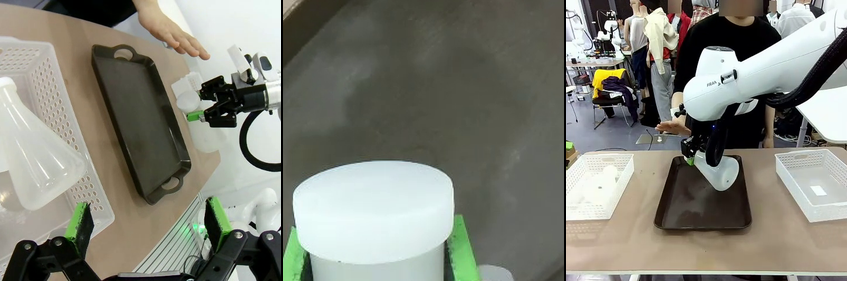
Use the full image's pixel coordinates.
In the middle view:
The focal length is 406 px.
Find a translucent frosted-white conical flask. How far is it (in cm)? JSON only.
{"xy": [372, 200], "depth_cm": 12.3}
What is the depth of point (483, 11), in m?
0.253
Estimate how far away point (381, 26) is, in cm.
25.9
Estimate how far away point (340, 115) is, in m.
0.274
